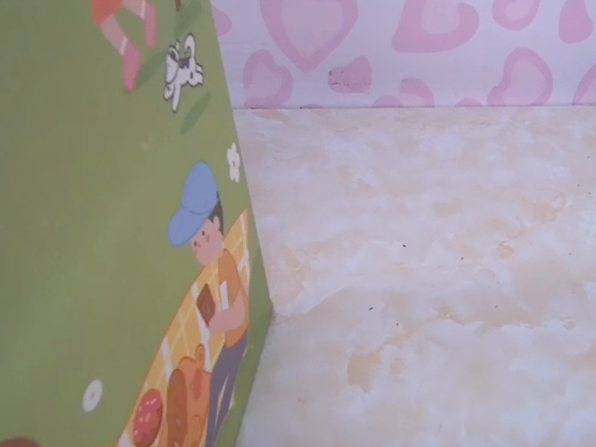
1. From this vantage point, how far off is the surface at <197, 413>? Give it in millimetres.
Approx. 174 millimetres
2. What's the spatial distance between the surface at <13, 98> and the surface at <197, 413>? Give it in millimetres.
Approx. 105 millimetres
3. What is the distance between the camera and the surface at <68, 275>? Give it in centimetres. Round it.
Approx. 12 centimetres
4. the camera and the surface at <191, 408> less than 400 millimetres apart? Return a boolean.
True
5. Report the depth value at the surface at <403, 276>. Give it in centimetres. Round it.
Approx. 27 centimetres
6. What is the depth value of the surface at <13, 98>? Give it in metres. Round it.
Approx. 0.11 metres
